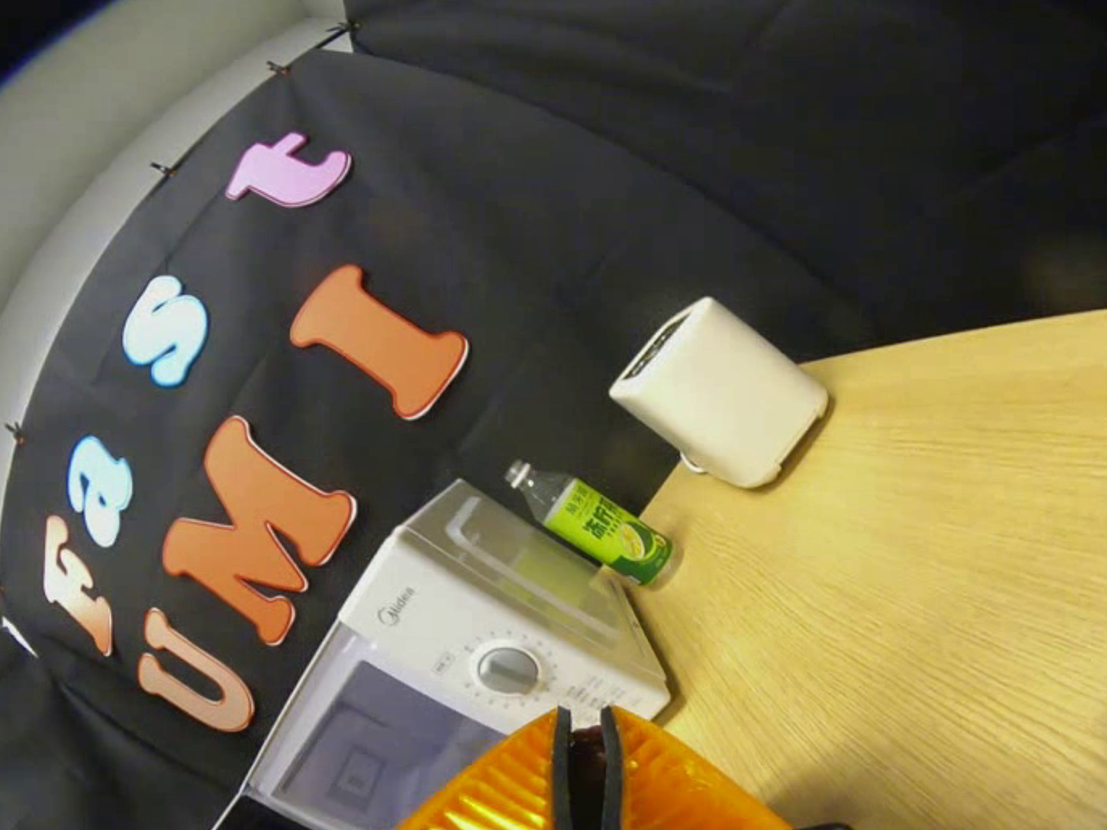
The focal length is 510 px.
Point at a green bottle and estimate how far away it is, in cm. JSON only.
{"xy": [600, 526], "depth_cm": 50.1}
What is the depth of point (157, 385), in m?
0.685
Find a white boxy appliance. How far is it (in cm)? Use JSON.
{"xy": [721, 392], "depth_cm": 39.4}
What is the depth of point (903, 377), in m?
0.361
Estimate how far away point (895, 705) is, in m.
0.187
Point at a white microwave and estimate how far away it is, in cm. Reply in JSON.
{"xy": [495, 647], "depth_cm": 30.1}
